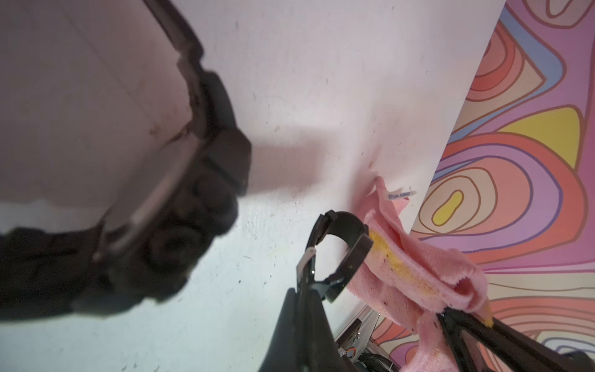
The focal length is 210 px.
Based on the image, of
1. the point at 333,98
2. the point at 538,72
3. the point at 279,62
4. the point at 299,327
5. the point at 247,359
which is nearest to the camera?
the point at 299,327

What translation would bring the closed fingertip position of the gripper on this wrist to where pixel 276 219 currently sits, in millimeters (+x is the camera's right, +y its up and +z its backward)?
(-15, 28, -48)

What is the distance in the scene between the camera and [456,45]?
0.258 m

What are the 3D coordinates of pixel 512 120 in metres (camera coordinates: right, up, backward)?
(0.408, 0.113, -0.396)

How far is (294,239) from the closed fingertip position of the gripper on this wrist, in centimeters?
7.3

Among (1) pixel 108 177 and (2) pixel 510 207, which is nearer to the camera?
(1) pixel 108 177

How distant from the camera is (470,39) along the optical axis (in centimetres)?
28.7

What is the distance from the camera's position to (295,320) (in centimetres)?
7.4

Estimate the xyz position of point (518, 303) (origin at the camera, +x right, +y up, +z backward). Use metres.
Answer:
(0.442, -0.226, -0.415)

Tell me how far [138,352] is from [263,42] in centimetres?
15.6

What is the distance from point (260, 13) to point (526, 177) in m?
0.542

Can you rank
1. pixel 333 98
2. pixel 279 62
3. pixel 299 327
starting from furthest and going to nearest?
pixel 333 98
pixel 279 62
pixel 299 327

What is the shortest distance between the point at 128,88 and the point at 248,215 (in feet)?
0.255

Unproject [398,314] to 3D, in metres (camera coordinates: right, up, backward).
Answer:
(0.089, -0.108, -0.184)

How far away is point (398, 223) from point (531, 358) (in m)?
0.109

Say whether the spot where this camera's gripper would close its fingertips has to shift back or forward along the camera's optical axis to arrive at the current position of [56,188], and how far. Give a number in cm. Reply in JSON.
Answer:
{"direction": "back", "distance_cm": 3.1}

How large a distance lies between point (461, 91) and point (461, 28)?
0.135 m

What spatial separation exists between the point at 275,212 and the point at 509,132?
20.05 inches

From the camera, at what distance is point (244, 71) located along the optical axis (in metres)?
0.090

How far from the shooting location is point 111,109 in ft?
0.218

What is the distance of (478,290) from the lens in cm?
14.6

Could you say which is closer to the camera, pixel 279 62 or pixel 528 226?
pixel 279 62

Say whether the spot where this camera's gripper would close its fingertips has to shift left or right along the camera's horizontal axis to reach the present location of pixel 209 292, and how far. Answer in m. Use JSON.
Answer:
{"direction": "left", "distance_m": 0.054}

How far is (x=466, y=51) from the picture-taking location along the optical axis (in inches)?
11.71

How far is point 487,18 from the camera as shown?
0.305m

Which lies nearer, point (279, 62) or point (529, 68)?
point (279, 62)

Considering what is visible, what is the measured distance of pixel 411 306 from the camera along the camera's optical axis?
0.593ft
